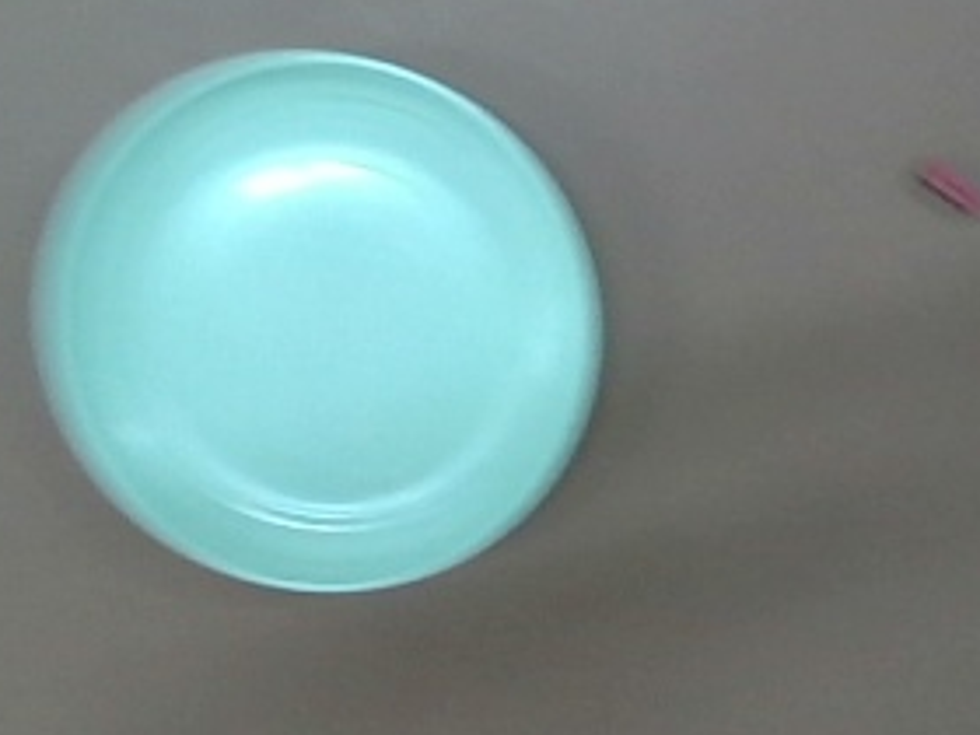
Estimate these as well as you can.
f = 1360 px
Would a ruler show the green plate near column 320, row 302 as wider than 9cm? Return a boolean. True
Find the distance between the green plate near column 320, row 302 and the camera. Approximately 51.1cm
